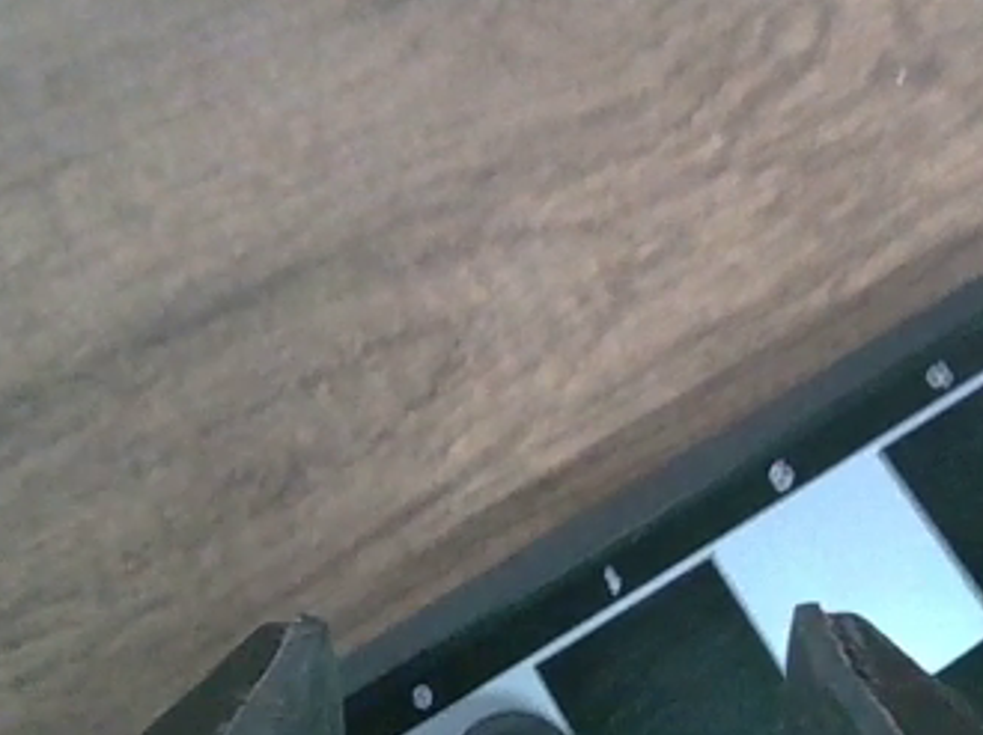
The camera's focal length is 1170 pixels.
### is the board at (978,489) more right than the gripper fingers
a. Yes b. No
a.

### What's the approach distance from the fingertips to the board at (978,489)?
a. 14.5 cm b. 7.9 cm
b.

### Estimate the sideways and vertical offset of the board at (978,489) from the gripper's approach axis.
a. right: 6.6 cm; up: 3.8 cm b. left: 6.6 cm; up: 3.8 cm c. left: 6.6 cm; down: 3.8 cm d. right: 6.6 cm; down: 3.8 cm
d.

